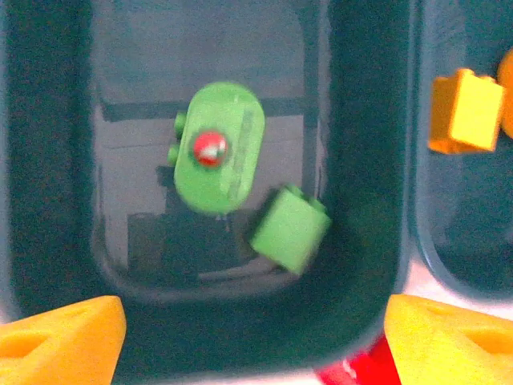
(1) Picture-wise, does getting the green lego at pixel column 291, row 230 to the yellow brick at pixel column 467, row 99 require moving it down or up?
[A] down
[B] up
Solution: B
(2) On which side of the yellow brick at pixel column 467, row 99 do the gripper's jaws appear in the photo, left or right?
[A] right
[B] left
Solution: B
(3) With the yellow brick at pixel column 467, row 99 as the goal, is the required motion of the green lego at pixel column 291, row 230 to the left or to the right in the image?
[A] left
[B] right
Solution: B
